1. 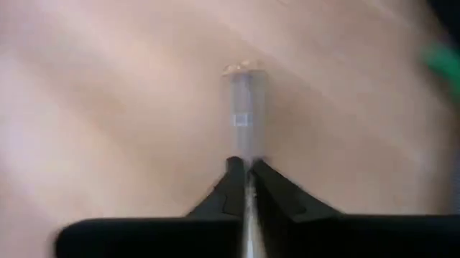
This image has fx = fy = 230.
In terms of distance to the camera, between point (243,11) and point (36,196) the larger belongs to point (36,196).
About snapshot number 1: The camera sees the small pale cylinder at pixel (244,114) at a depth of 0.119 m.
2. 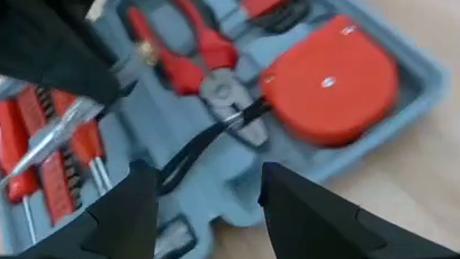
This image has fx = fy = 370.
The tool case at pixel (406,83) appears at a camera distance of 0.190 m.
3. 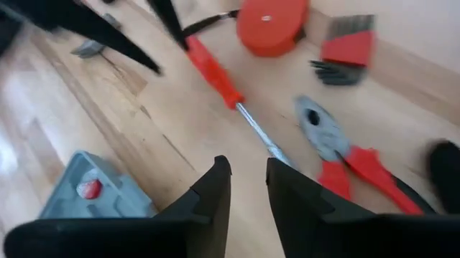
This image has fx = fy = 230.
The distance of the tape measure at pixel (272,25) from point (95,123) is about 0.238 m.
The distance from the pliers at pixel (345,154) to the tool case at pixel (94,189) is 0.244 m.
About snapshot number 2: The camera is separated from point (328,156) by 0.190 m.
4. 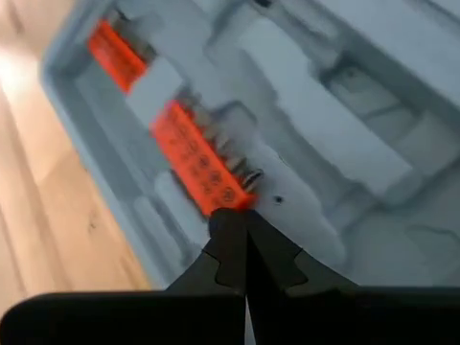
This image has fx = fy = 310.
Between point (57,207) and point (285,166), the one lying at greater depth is point (57,207).
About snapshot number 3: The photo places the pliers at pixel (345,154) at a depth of 0.159 m.
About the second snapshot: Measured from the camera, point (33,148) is 0.240 m away.
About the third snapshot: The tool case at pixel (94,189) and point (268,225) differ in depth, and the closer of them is point (268,225).
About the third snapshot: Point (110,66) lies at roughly 0.300 m from the camera.
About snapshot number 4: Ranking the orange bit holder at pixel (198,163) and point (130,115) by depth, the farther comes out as point (130,115).
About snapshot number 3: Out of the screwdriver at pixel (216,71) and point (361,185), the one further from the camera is the screwdriver at pixel (216,71).
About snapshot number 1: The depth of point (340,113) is 0.110 m.
